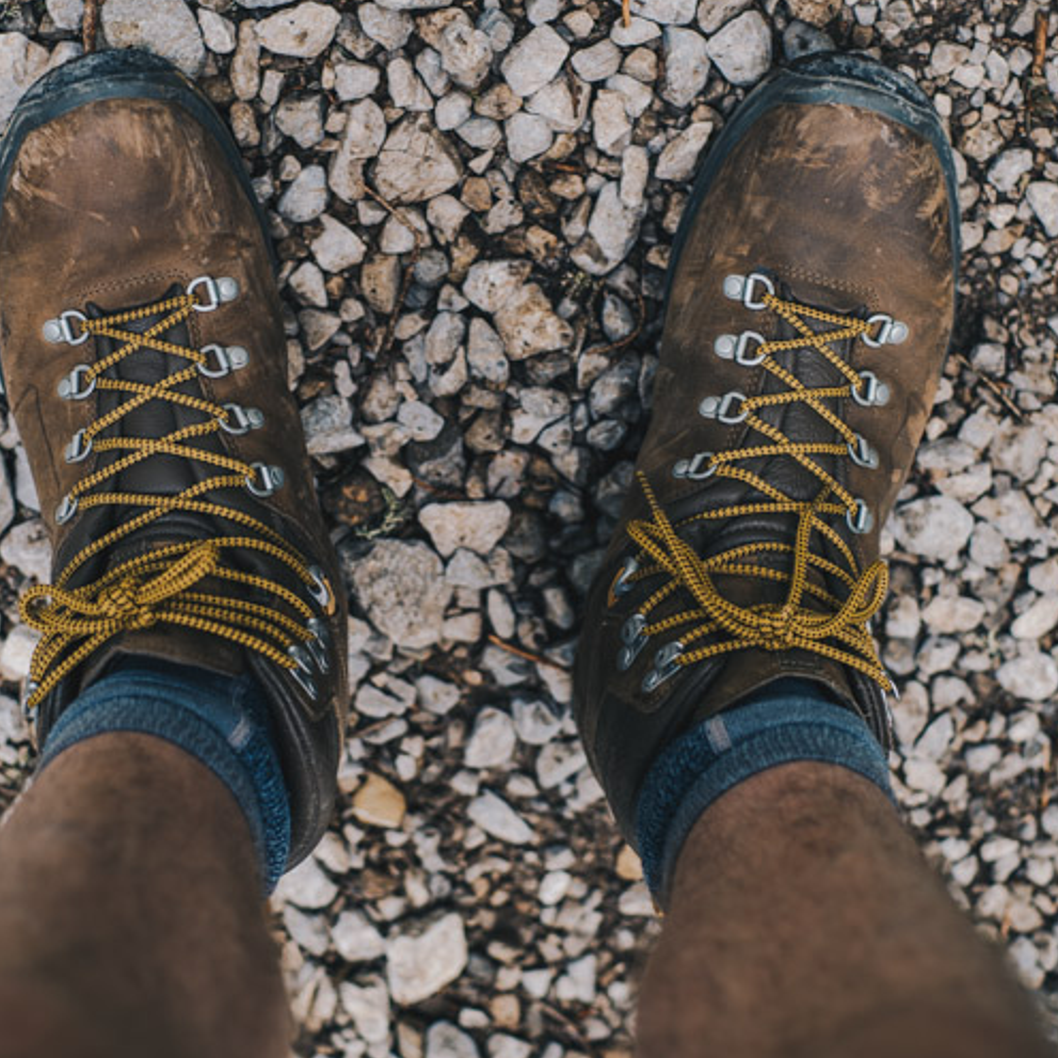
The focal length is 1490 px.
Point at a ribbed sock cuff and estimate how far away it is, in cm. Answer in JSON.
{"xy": [743, 758], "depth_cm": 46.3}
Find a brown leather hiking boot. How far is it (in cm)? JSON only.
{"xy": [161, 410], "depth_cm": 55.2}
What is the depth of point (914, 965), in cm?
38.3
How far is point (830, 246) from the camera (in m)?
0.572
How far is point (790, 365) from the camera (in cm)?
57.1
